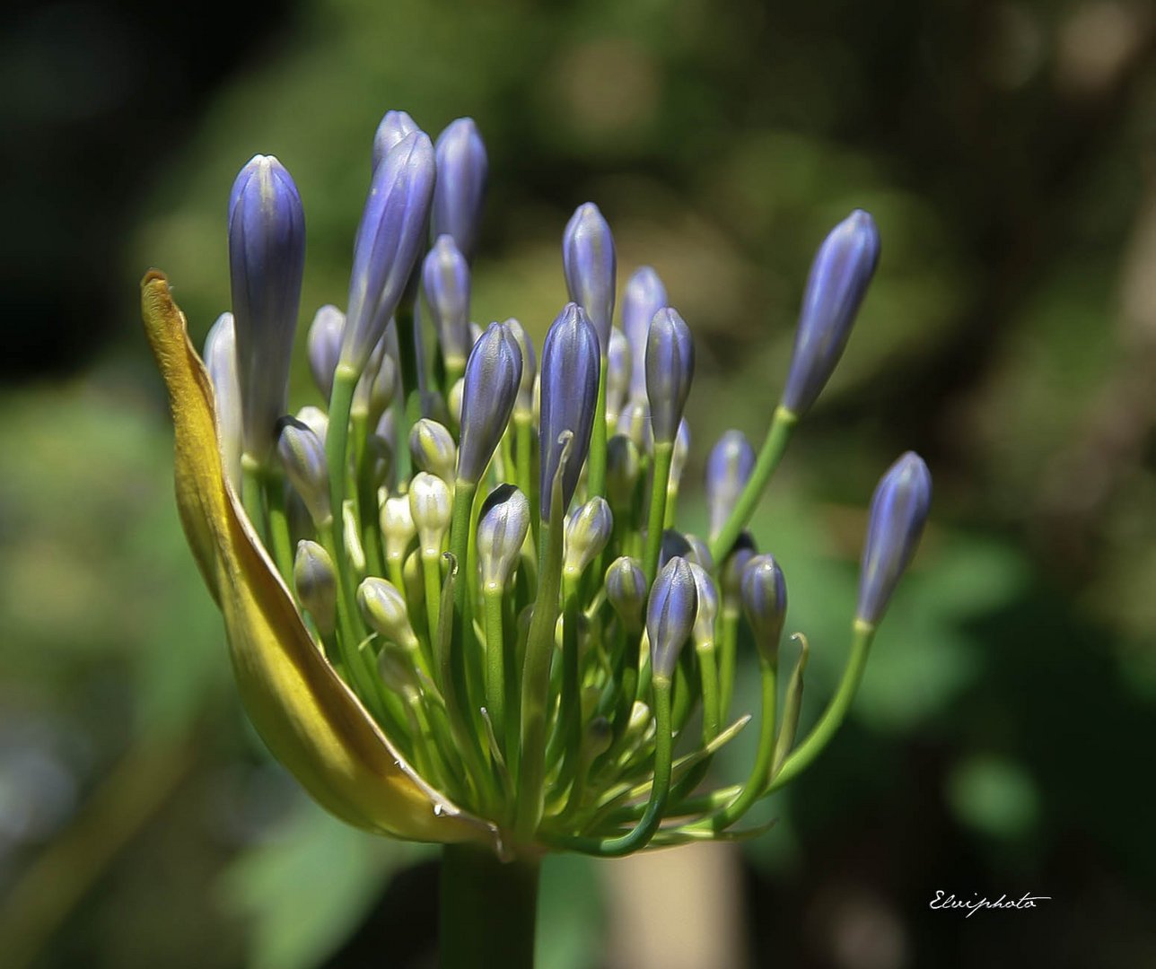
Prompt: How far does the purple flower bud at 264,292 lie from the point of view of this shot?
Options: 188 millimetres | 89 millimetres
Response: 188 millimetres

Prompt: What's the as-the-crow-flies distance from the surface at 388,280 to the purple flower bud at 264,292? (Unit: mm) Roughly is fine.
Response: 13 millimetres.

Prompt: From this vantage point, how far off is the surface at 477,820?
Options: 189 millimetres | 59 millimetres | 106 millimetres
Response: 189 millimetres

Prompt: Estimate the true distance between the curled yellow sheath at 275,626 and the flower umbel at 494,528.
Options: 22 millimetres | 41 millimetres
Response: 22 millimetres

